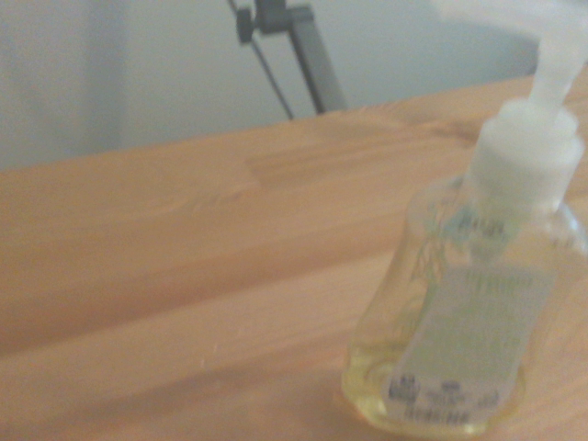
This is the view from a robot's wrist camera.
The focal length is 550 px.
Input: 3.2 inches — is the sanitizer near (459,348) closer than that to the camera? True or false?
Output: False.
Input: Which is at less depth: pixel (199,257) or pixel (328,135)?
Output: Pixel (199,257).
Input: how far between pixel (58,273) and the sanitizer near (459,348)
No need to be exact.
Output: 8 inches.
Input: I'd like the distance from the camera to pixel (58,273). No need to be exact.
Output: 12 inches.
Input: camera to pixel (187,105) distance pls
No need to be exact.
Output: 28 inches.
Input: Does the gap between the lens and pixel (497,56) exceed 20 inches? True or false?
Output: True.
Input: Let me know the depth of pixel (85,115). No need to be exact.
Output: 27 inches.
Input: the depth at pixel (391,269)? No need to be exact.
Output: 8 inches.
